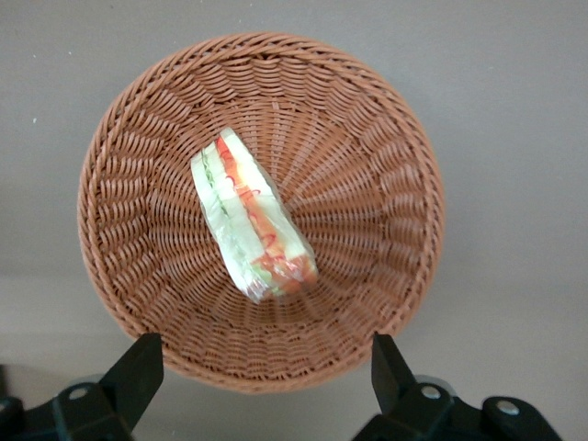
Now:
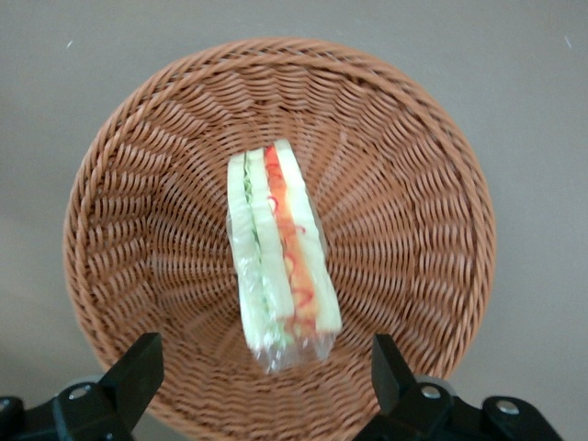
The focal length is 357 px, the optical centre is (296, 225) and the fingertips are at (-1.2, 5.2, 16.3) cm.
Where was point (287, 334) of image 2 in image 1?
[264, 270]
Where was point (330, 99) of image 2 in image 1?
[251, 80]
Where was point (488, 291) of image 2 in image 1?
[442, 217]
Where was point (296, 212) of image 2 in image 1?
[249, 180]
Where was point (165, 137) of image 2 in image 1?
[134, 163]
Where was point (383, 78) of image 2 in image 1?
[280, 45]
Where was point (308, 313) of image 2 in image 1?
[276, 250]
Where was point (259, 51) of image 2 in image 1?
[174, 65]
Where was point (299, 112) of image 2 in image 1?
[232, 100]
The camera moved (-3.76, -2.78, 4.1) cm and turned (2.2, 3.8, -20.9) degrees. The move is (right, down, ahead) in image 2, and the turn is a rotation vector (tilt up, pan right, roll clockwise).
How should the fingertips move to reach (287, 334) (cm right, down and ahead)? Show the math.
Match in image 1: (264, 270)
Lens distortion: small
Corrected for the turn = (264, 270) rotated by (-2.2, -3.8, 20.9) degrees = (224, 265)
Parallax in y = 265 - 334 = -69 px
Pixels from centre = 265 - 225 = 40 px
Depth = (focal length * move down - pixels from centre * move ahead) / parallax = (357 * (-2.78) - 40 * 4.1) / (-69) = (-992.46 - 164) / (-69) = -1156.46 / (-69) = 16.8 cm
Right of the camera = (x - centre x) * depth / focal length = (287 - 296) * 16.8 / 357 = -0.4 cm
Down from the camera = (y - centre y) * depth / focal length = (334 - 225) * 16.8 / 357 = 5.1 cm
From the fingertips = (right, down, depth) - fingertips = (-0.4, 5.1, 16.8) - (-1.2, 5.2, 16.3) = (0.8, -0.1, 0.5) cm
Is that point where the fingertips would close? yes
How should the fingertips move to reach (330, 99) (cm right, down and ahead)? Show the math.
Match in image 1: (251, 80)
Lens distortion: small
Corrected for the turn = (251, 80) rotated by (-2.2, -3.8, 20.9) degrees = (280, 84)
Parallax in x = 280 - 330 = -50 px
Pixels from centre = 280 - 296 = -16 px
Depth = (focal length * move right - pixels from centre * move ahead) / parallax = (357 * (-3.76) - (-16) * 4.1) / (-50) = (-1342.32 - (-65.6)) / (-50) = -1276.72 / (-50) = 25.5 cm
Right of the camera = (x - centre x) * depth / focal length = (330 - 296) * 25.5 / 357 = 2.4 cm
Down from the camera = (y - centre y) * depth / focal length = (99 - 225) * 25.5 / 357 = -9.0 cm
From the fingertips = (right, down, depth) - fingertips = (2.4, -9.0, 25.5) - (-1.2, 5.2, 16.3) = (3.6, -14.2, 9.2) cm
Is that point where the fingertips would close? no
